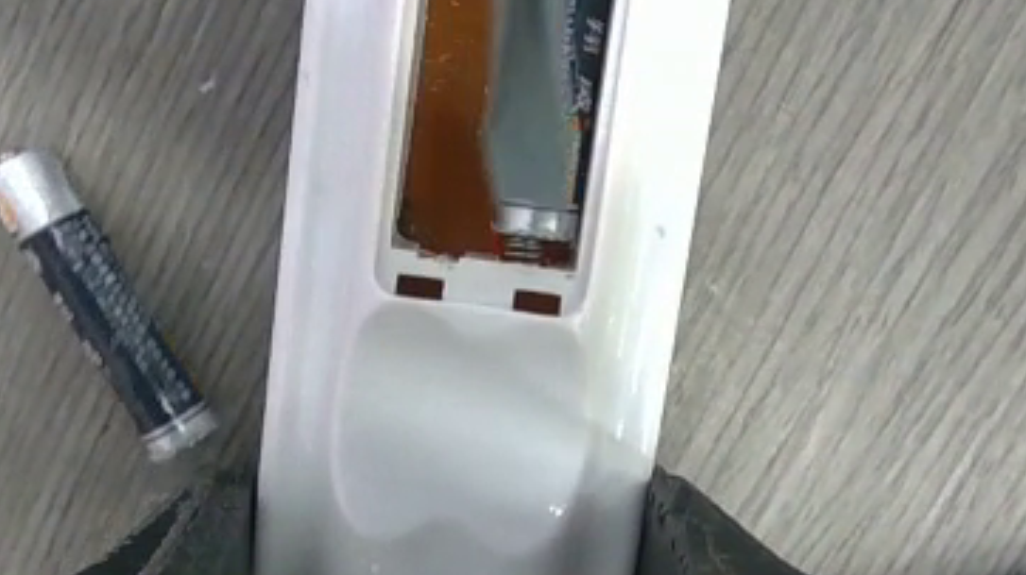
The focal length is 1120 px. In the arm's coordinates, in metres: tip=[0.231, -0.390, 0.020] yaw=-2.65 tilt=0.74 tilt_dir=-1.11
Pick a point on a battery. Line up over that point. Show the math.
Battery: pixel (32, 194)
Going straight down, the gripper lands at: (448, 499)
Offset right in the picture ≈ -0.053 m
Offset up in the picture ≈ 0.041 m
Picture right, in the arm's axes = (cos(yaw), sin(yaw)) = (cos(-2.65), sin(-2.65)) = (-0.882, -0.472)
Picture up, in the arm's axes = (-sin(yaw), cos(yaw)) = (0.472, -0.882)
Move = offset right × picture right + offset up × picture up = -0.053 × (-0.882, -0.472) + 0.041 × (0.472, -0.882) = (0.066, -0.011) m
Target = tip + move = (0.231, -0.390) + (0.066, -0.011) = (0.297, -0.401) m
Distance to move = √(0.066² + (-0.011)²) = 0.067 m
Lined up already (within 0.02 m)? 0.067 ≥ 0.02, so no
